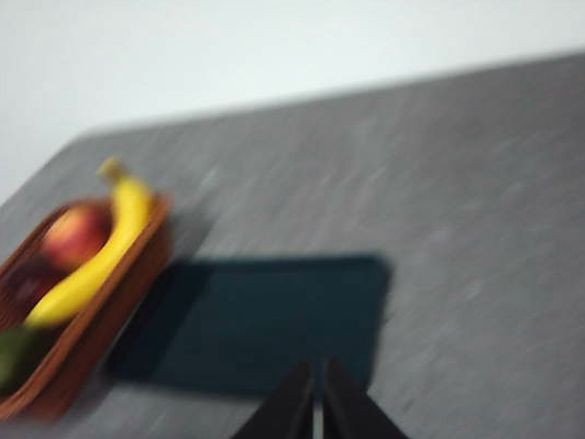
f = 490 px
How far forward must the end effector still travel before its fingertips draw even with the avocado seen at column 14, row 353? 298 mm more.
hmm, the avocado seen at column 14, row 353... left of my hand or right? left
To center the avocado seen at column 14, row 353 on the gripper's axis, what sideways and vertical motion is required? Move the gripper 282 mm to the left and 182 mm down.
